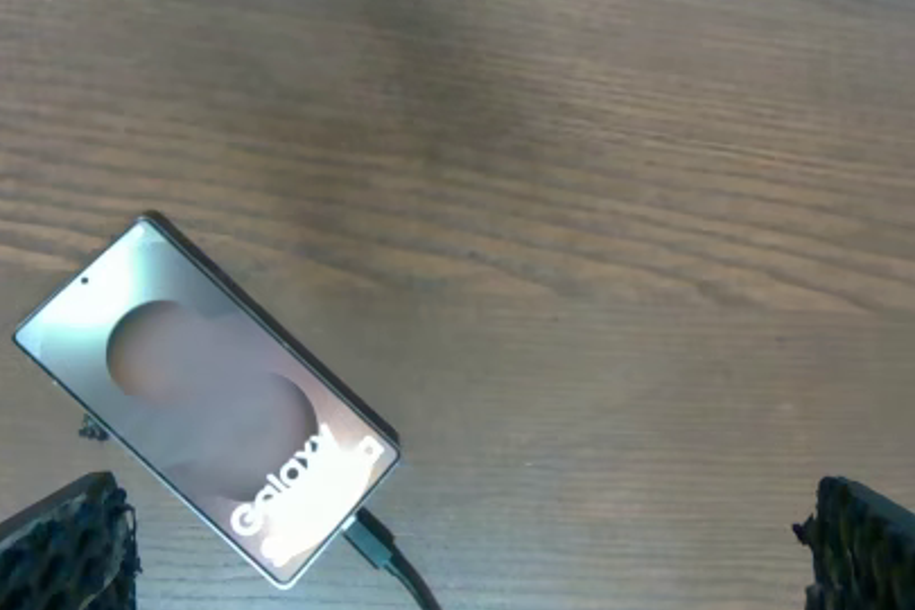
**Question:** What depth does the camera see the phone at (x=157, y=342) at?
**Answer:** About 13.0 in from the camera.

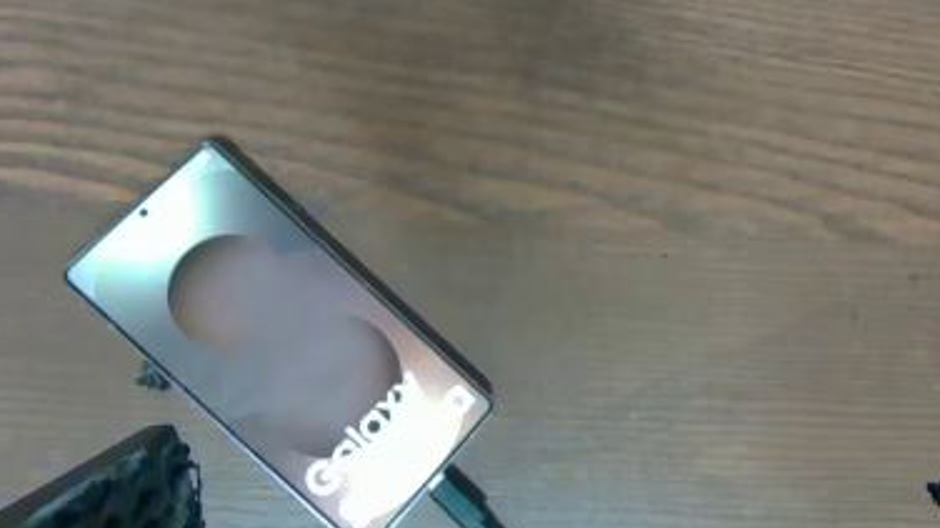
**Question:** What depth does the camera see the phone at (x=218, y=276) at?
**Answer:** About 12.9 in from the camera.

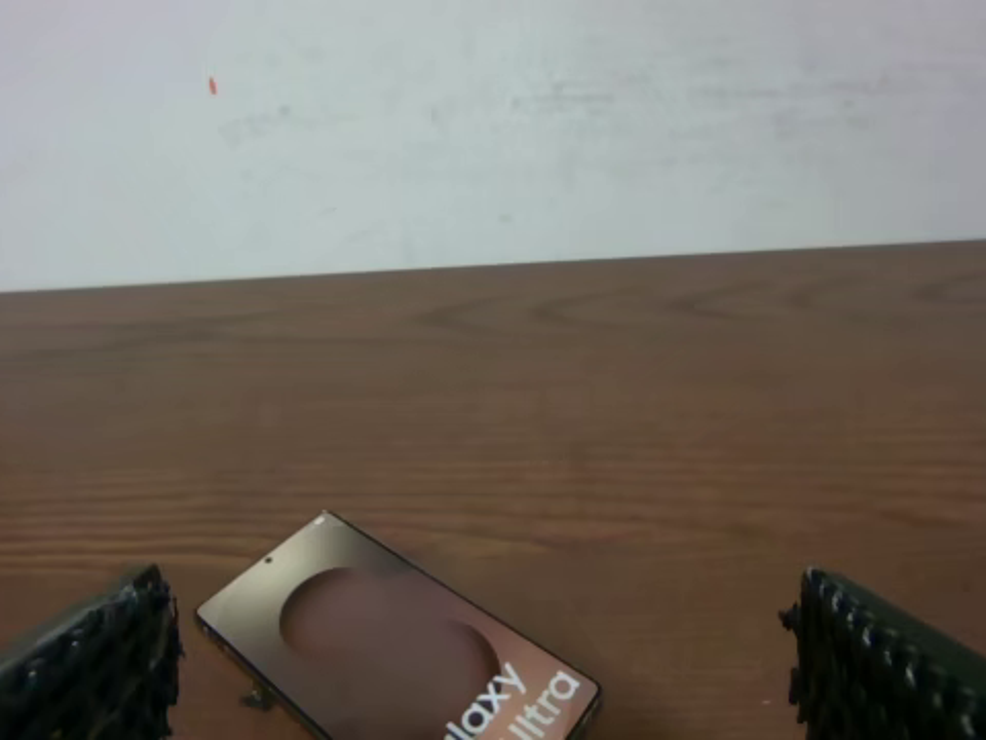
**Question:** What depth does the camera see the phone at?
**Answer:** About 10.6 in from the camera.

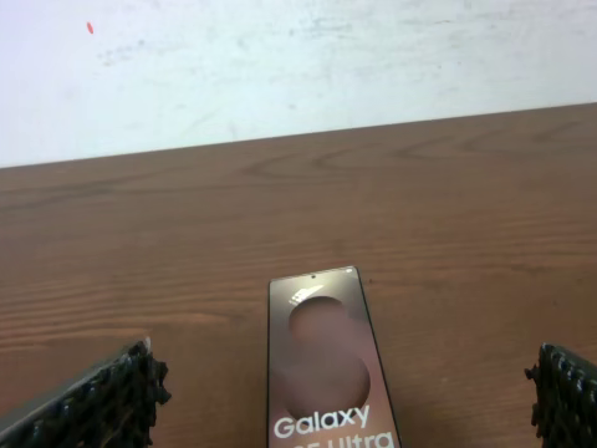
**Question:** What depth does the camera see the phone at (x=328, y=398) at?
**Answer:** About 9.8 in from the camera.

